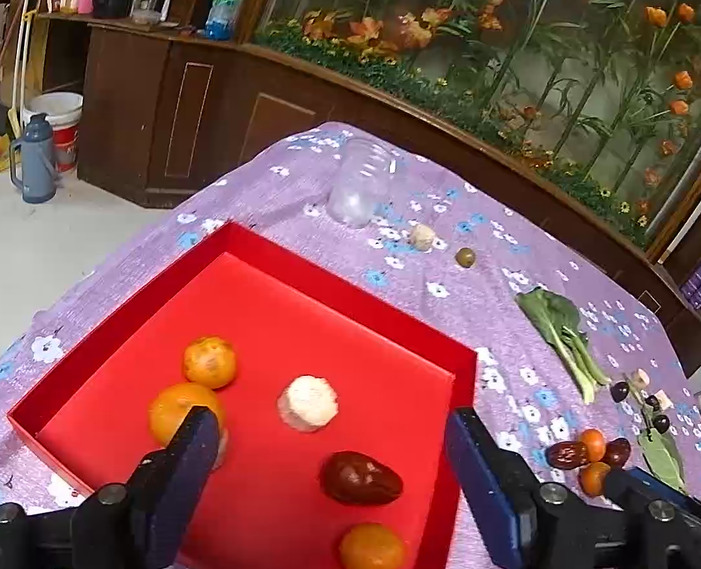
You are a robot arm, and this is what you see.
[request] What is the depth value of the red date at (360, 478)? Reply in plain English.
[reply] Estimated at 19.8 centimeters.
[request] how far past the white peeled fruit at (308, 402) is the spot at pixel (239, 325), depth-wise
Reply in plain English.
[reply] 5.2 centimeters behind.
[request] is the spot at pixel (231, 322) nearer to camera compared to the small orange at (373, 550)
[reply] no
[request] Does the spot at pixel (305, 386) appear closer to the camera than the spot at pixel (370, 45) in this picture?
[reply] yes
[request] Camera-to-spot at pixel (137, 12) range? Reply in plain English.
[reply] It's roughly 108.5 centimeters from the lens.
